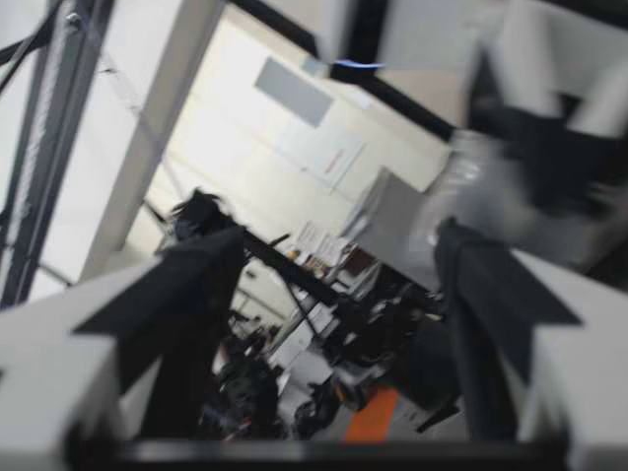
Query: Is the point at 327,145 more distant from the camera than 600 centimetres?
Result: no
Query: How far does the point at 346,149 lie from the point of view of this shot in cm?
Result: approx. 395 centimetres
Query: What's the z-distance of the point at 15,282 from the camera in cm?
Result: approx. 358 centimetres
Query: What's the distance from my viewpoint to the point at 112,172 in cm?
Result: approx. 375 centimetres
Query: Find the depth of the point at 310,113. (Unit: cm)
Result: approx. 388 centimetres
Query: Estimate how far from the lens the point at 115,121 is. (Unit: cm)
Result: approx. 360 centimetres
